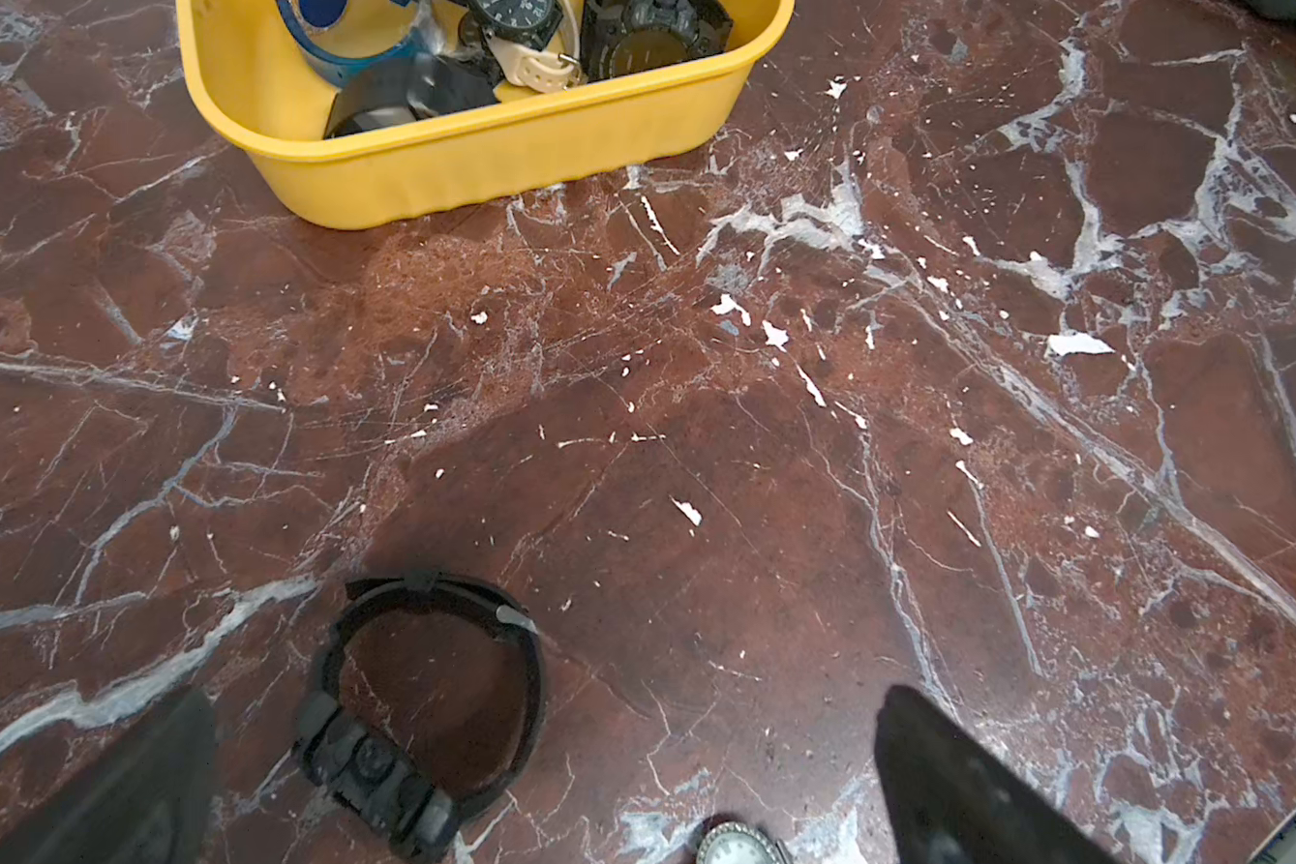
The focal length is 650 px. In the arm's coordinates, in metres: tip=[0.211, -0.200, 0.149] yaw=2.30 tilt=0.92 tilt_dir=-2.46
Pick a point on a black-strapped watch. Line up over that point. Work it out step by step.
Black-strapped watch: pixel (352, 760)
Going straight down, the gripper lands at: (530, 709)
Gap right in the picture ~ -0.048 m
Gap up in the picture ~ -0.011 m
Picture right, in the arm's axes = (cos(yaw), sin(yaw)) = (cos(2.30), sin(2.30)) = (-0.666, 0.746)
Picture up, in the arm's axes = (-sin(yaw), cos(yaw)) = (-0.746, -0.666)
Move = gap right * picture right + gap up * picture up = -0.048 * (-0.666, 0.746) + (-0.011) * (-0.746, -0.666) = (0.040, -0.028) m
Target = tip + move = (0.211, -0.200) + (0.040, -0.028) = (0.251, -0.228) m
Length of the move = sqrt(0.040**2 + (-0.028)**2) = 0.049 m
Lined up before moving (within 0.02 m)? 0.049 >= 0.02, so no
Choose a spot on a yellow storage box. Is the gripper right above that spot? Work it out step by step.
Yellow storage box: pixel (527, 144)
Going straight down, the gripper lands at: (530, 709)
Gap right in the picture ~ -0.004 m
Gap up in the picture ~ 0.190 m
Picture right, in the arm's axes = (cos(yaw), sin(yaw)) = (cos(2.30), sin(2.30)) = (-0.666, 0.746)
Picture up, in the arm's axes = (-sin(yaw), cos(yaw)) = (-0.746, -0.666)
Move = gap right * picture right + gap up * picture up = -0.004 * (-0.666, 0.746) + 0.190 * (-0.746, -0.666) = (-0.139, -0.130) m
Target = tip + move = (0.211, -0.200) + (-0.139, -0.130) = (0.072, -0.330) m
Length of the move = sqrt((-0.139)**2 + (-0.130)**2) = 0.190 m
Lined up (within 0.02 m)? 0.190 >= 0.02, so no
